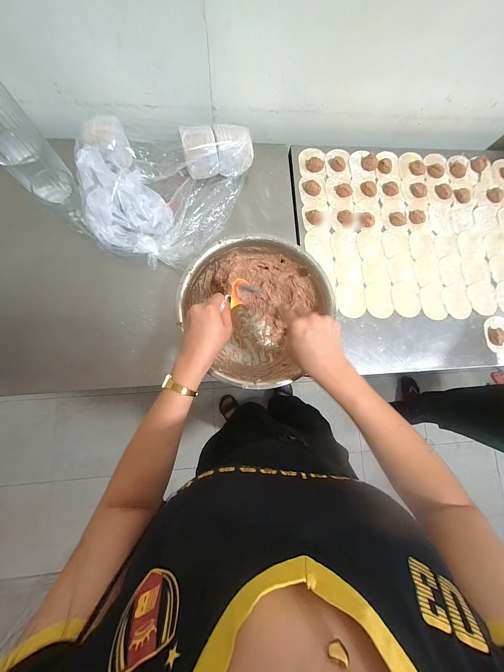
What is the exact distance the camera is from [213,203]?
55.3 centimetres

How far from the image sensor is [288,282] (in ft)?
1.63

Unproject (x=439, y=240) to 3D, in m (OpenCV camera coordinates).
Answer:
(0.494, -0.252, 0.627)

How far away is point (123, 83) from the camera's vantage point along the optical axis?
52.5 cm

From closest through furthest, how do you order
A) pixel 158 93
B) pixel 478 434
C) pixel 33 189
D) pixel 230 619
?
pixel 230 619 < pixel 33 189 < pixel 158 93 < pixel 478 434

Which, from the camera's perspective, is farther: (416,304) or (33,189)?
(416,304)

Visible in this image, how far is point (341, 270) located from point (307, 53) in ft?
1.45

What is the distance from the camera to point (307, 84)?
53.7 centimetres

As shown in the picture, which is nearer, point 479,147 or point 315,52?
point 315,52

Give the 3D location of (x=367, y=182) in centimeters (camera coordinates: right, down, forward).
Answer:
(29.7, -39.6, 61.4)

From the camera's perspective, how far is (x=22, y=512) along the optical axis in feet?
3.94

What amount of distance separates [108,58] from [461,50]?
74.6 cm

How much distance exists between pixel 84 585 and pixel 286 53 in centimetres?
84.4

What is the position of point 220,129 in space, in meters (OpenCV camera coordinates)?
(-0.069, -0.456, 0.526)

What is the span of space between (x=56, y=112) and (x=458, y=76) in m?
0.92

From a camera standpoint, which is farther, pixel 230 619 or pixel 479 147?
pixel 479 147

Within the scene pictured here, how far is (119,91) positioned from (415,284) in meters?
0.82

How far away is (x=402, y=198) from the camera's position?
2.070 feet

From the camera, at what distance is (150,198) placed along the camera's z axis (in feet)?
1.79

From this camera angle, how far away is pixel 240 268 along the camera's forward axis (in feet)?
1.64

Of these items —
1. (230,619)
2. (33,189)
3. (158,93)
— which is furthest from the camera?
(158,93)

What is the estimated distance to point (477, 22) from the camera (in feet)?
1.56

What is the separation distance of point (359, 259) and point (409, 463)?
0.47 m
